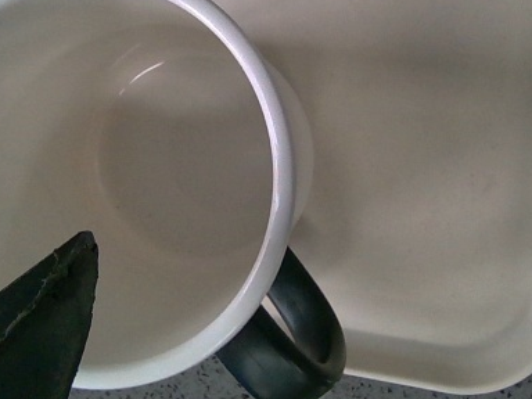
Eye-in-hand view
Measured against the claw, the mug seen at (97,100) lies left.
Only counting the approach direction, the mug seen at (97,100) is forward of the fingertip plane by 4.1 inches.
